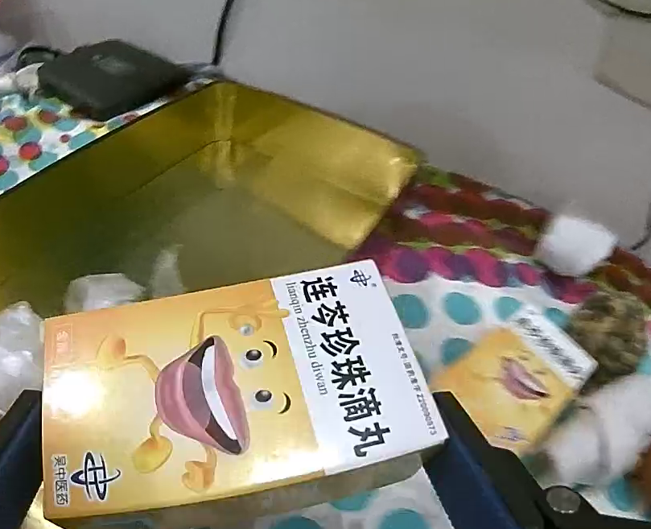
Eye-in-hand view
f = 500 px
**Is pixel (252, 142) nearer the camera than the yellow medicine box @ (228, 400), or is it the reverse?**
The yellow medicine box @ (228, 400).

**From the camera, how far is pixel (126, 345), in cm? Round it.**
10 centimeters.

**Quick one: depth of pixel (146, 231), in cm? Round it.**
28 centimeters.

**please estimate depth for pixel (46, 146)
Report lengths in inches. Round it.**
13 inches.

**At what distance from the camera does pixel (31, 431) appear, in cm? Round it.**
9 centimeters.

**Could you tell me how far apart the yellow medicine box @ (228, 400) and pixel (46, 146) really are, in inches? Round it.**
13 inches.

